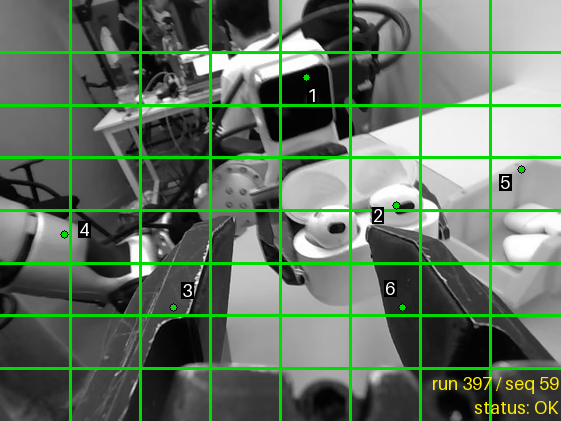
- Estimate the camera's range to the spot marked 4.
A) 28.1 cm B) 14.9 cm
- A
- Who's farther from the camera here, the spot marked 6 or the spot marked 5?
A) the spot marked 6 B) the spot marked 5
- B
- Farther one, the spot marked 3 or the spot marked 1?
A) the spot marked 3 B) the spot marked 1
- B
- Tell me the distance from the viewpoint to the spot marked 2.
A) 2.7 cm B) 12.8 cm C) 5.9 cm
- B
